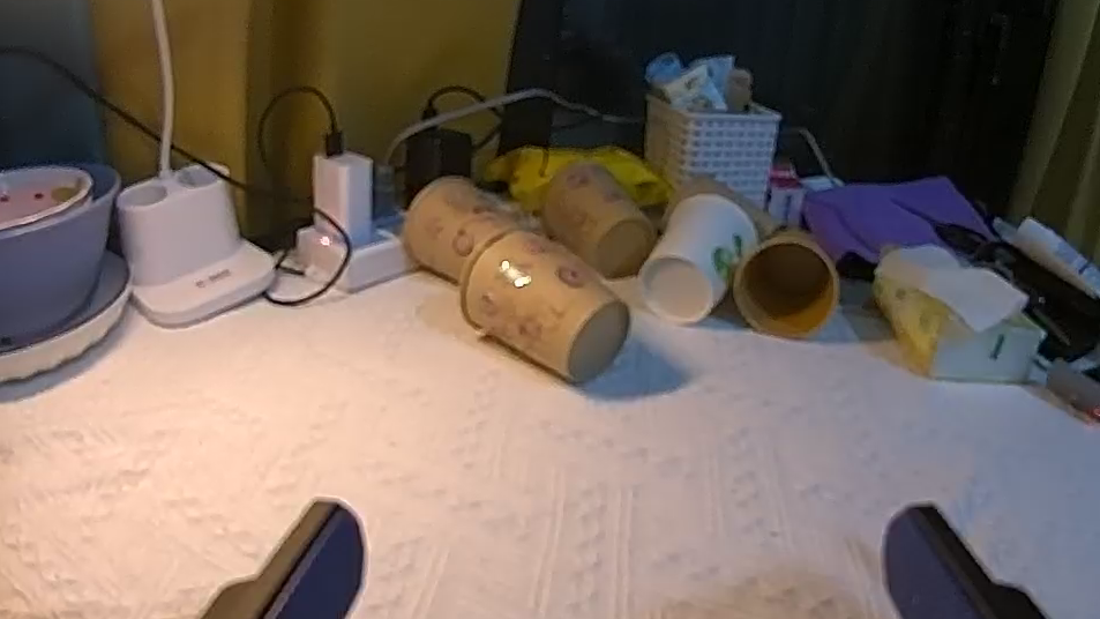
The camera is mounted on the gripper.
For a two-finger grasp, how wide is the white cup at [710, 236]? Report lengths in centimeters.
5.5 cm
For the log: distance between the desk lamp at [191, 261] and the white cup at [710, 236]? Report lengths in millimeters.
365 mm
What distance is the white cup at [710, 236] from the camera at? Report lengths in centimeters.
48.1 cm
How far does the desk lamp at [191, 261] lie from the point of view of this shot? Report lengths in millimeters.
428 mm
